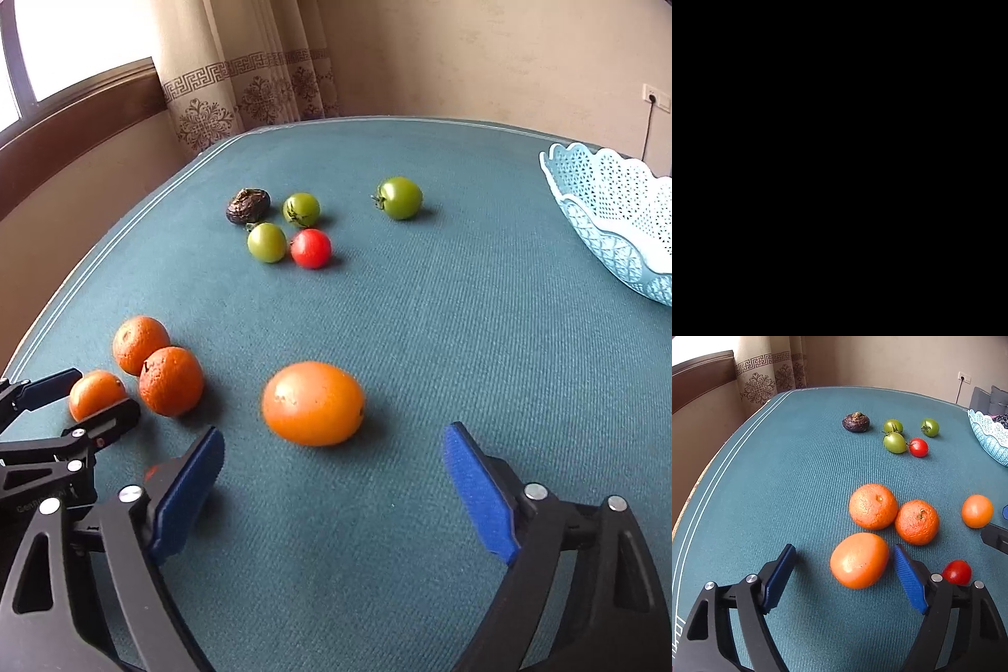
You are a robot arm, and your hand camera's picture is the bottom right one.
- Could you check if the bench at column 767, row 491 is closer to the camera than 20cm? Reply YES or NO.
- YES
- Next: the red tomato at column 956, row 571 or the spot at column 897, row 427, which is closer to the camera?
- The red tomato at column 956, row 571
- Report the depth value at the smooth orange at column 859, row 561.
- 9.0cm
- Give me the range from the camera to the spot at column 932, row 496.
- 15.8cm
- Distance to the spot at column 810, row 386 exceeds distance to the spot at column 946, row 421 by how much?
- 85.6cm
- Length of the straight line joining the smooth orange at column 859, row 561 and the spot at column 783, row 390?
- 82.0cm
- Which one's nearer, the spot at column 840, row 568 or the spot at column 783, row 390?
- The spot at column 840, row 568
